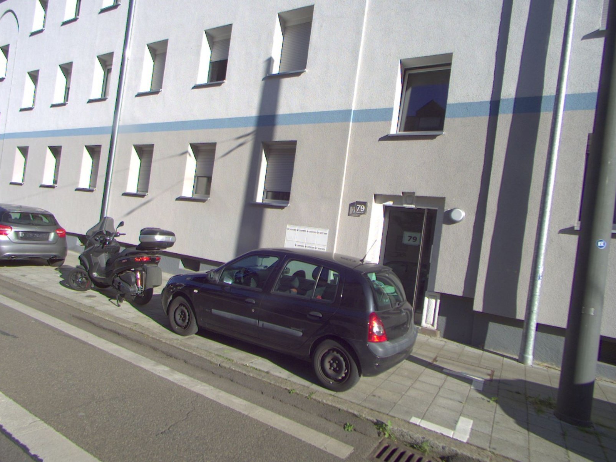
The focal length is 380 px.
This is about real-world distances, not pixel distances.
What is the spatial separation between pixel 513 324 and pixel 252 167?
6385 millimetres

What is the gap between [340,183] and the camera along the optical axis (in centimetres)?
824

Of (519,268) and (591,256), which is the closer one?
(591,256)

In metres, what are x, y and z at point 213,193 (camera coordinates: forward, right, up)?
(9.97, -2.49, 0.96)

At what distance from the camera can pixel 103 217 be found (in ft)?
40.3

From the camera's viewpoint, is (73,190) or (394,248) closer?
(394,248)

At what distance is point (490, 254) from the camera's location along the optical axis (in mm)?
6753

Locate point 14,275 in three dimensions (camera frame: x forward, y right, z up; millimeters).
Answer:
(7935, -6376, -938)

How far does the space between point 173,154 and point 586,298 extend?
9.95m

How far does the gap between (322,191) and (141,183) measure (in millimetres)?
6746

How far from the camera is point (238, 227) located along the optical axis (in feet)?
31.0

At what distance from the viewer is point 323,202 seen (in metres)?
8.37

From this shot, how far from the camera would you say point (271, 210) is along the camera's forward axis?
9.04 meters

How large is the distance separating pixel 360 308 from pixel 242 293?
5.06 feet

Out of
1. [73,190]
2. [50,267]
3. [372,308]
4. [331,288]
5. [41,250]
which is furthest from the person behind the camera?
[73,190]

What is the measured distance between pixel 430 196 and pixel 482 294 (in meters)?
1.95

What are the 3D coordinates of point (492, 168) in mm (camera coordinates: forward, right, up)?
(6915, 3254, 1070)

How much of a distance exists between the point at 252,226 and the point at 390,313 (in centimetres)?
560

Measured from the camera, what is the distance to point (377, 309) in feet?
13.5

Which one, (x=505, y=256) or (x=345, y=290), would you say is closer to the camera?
(x=345, y=290)

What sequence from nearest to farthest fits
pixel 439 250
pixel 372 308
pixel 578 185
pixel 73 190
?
1. pixel 372 308
2. pixel 578 185
3. pixel 439 250
4. pixel 73 190

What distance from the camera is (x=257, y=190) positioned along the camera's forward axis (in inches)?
369

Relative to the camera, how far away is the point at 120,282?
654 cm
